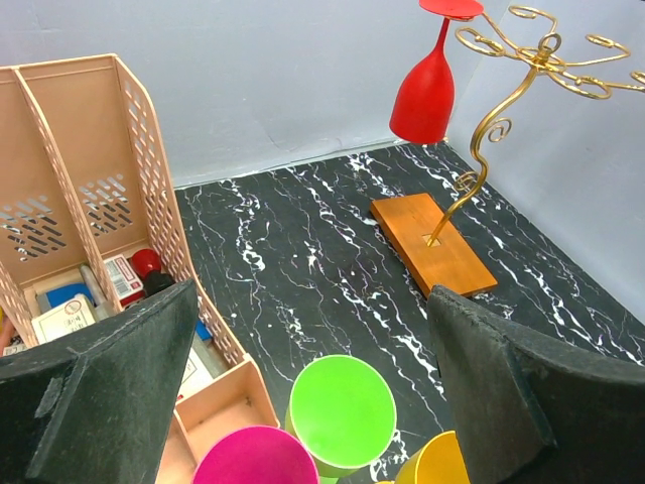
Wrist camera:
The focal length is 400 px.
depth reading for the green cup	0.33 metres
